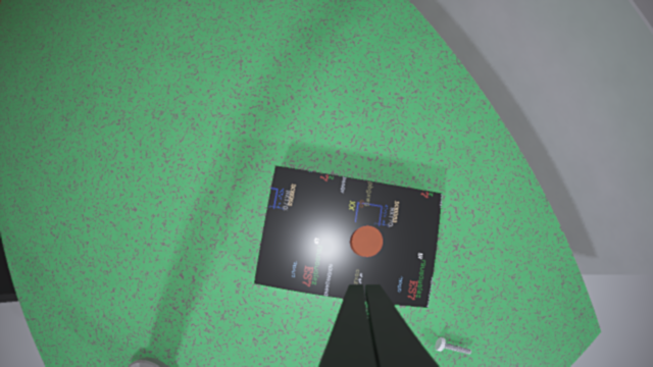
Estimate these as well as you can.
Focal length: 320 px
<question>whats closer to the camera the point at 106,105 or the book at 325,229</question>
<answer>the book at 325,229</answer>
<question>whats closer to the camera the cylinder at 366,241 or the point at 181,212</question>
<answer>the cylinder at 366,241</answer>
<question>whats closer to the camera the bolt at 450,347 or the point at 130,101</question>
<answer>the bolt at 450,347</answer>
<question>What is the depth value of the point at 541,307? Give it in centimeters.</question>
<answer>about 41.3 centimeters</answer>
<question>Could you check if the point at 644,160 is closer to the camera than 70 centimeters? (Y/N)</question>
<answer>Y</answer>
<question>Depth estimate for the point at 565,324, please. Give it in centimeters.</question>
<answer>about 40.7 centimeters</answer>
